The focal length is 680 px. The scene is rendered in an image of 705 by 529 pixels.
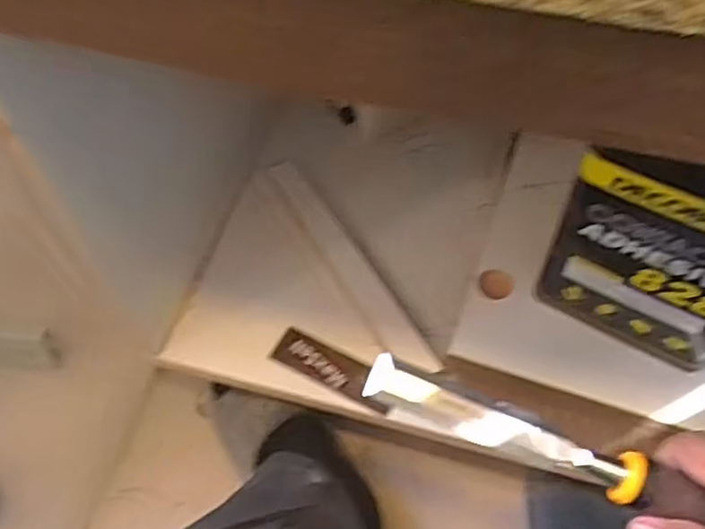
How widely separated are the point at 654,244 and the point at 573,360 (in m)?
0.17

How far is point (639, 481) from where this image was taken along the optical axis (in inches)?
13.63

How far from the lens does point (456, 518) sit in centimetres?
74.6

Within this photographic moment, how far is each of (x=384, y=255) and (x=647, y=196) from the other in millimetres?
301

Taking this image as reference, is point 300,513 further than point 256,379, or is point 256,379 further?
point 256,379

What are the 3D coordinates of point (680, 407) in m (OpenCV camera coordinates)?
(0.294, 0.128, 0.609)

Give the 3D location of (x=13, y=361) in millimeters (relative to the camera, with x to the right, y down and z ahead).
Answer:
(-398, 114, 796)

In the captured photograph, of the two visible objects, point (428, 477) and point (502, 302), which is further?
point (428, 477)

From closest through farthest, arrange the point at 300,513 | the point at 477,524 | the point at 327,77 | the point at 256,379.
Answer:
the point at 327,77, the point at 300,513, the point at 256,379, the point at 477,524

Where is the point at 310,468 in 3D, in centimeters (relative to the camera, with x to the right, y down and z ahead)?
(-4.0, 19.7, 65.4)

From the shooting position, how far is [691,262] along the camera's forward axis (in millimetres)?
512

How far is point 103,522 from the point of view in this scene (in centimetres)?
74.2

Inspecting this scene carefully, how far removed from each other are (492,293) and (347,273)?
15.2 cm

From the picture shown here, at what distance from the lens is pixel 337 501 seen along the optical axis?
641 millimetres

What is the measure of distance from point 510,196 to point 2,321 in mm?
593

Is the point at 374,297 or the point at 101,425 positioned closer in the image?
the point at 374,297

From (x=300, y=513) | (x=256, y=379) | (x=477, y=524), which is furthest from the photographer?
(x=477, y=524)

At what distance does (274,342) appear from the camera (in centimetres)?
69.4

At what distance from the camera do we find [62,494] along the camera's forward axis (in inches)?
30.10

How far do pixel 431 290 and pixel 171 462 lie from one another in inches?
14.15

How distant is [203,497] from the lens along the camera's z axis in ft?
2.44

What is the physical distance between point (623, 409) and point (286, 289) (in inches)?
13.78

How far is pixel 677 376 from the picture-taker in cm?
63.2
